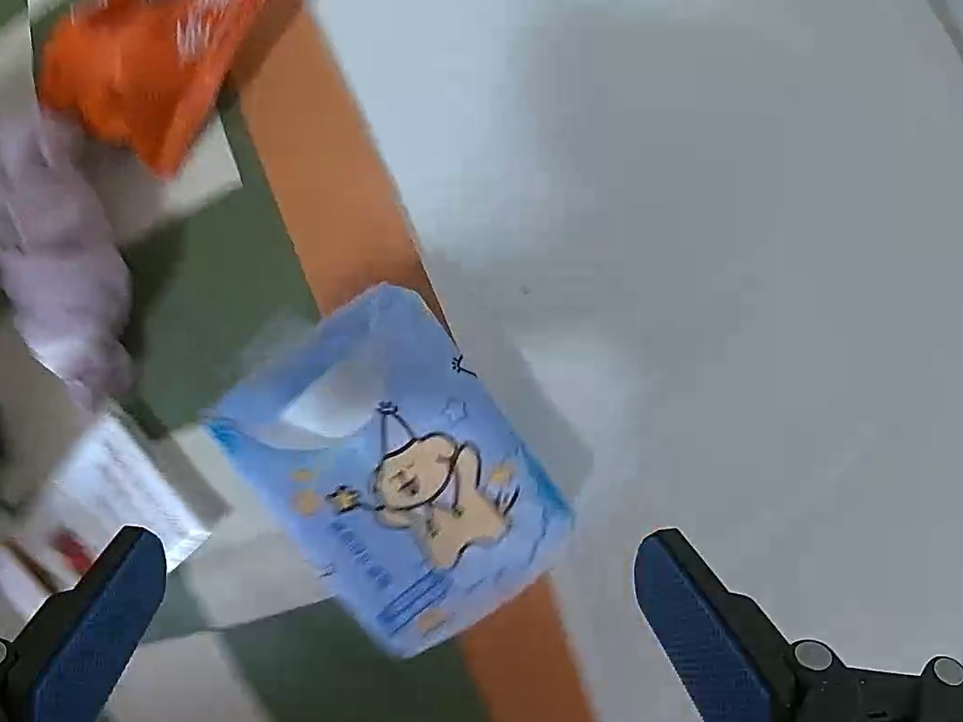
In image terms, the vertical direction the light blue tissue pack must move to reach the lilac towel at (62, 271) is up.
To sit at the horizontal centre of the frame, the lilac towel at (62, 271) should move right.
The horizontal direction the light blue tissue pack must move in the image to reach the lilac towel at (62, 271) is left.
